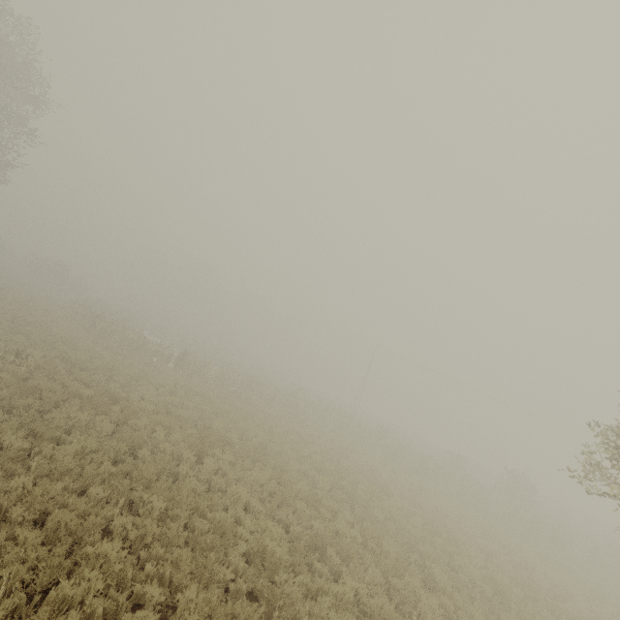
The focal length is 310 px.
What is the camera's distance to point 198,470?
10305mm

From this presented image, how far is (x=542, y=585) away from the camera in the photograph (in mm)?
12977

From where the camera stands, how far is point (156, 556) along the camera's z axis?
20.5 feet

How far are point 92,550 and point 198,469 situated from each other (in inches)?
201

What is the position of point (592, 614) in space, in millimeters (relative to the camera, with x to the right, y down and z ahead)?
(11223, 12109, 12320)

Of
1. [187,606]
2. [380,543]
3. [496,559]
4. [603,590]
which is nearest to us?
[187,606]

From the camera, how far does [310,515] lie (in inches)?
422

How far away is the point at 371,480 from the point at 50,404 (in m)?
15.5

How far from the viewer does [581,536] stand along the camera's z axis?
2369 centimetres

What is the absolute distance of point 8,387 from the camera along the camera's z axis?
33.4 feet

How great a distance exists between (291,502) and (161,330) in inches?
1357

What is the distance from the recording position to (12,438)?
23.7ft

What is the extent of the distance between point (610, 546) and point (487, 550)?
17503mm

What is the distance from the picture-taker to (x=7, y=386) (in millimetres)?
10164

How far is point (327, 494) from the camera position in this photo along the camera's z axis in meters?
12.3

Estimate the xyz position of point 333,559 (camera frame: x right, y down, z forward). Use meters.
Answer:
(0.65, 6.81, 8.47)

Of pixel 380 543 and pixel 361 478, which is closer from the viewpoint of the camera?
pixel 380 543

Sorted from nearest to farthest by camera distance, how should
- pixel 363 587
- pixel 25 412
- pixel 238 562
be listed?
1. pixel 238 562
2. pixel 363 587
3. pixel 25 412

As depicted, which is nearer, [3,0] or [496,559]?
[496,559]

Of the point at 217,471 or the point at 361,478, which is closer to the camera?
the point at 217,471

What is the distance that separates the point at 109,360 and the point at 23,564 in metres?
14.1

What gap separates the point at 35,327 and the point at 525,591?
27.5 meters
